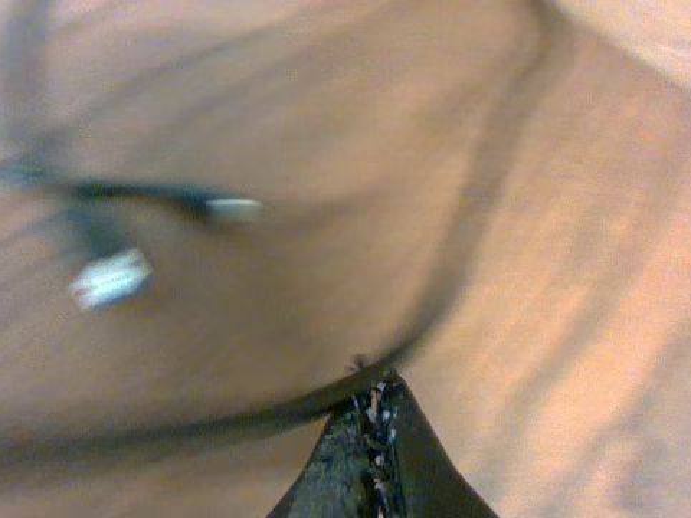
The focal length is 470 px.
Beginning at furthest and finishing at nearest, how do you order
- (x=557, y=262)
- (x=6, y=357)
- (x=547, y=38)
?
1. (x=547, y=38)
2. (x=557, y=262)
3. (x=6, y=357)

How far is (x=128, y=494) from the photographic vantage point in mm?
143

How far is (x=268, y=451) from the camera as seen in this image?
0.15m

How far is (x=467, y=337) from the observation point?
170mm

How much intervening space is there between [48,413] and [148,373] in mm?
32

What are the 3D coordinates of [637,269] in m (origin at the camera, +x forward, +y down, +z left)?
(0.185, 0.004, -0.119)

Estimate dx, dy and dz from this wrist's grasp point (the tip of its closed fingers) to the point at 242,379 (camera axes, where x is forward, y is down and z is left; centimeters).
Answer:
(6.4, 0.6, 3.8)

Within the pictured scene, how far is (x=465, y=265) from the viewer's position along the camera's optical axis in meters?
0.18

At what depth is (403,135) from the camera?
0.20 metres

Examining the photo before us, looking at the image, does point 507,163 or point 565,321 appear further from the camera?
point 507,163

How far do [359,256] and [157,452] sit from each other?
0.09m

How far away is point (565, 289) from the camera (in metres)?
0.18

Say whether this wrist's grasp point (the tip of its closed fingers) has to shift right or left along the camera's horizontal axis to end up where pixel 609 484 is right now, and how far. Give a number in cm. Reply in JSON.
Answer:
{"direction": "right", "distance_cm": 8.5}

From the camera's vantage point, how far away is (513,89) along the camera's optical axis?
0.717 ft

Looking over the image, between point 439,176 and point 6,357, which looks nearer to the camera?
point 6,357

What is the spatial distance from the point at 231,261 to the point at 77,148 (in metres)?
0.08

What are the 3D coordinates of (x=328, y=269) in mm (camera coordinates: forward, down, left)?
(176, 4, 6)

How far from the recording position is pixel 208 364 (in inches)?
6.31

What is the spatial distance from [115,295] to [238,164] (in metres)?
0.07

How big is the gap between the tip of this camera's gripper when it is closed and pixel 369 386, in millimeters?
66

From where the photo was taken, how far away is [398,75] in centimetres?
21.7

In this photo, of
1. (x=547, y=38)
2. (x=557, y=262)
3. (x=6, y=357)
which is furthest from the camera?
(x=547, y=38)

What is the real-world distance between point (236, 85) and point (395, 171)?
0.08 meters

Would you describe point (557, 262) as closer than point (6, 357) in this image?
No

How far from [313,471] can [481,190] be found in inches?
6.07

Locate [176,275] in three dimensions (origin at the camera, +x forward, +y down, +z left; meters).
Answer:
(0.172, 0.006, 0.061)

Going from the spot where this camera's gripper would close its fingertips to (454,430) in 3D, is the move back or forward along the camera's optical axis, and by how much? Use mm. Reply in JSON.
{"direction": "forward", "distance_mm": 61}
